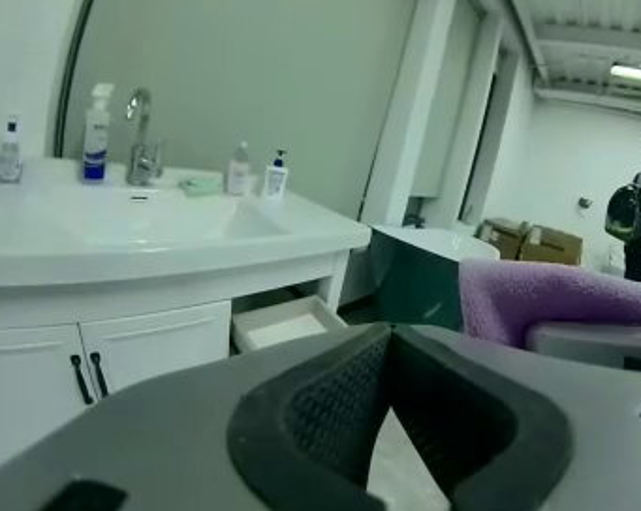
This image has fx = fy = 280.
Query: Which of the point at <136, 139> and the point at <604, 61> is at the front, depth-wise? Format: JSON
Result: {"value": "point at <136, 139>"}
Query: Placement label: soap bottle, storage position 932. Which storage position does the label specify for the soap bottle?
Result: Position 932
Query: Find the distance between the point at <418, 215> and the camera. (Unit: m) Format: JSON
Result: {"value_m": 2.63}
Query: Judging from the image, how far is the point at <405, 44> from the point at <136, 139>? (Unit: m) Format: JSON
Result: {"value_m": 1.59}
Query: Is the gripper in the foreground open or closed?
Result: It cannot be determined clearly, as no distinct pair of gripper fingers is plainly visible.
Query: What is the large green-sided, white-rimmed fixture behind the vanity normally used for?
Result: Bathing
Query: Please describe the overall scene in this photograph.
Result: The photograph shows a bathroom-style area with a white vanity, a basin and several bottles beneath a large mirror. A dark green tub, cardboard boxes and a purple towel are visible to the right. Part of a grey and black device occupies the foreground.
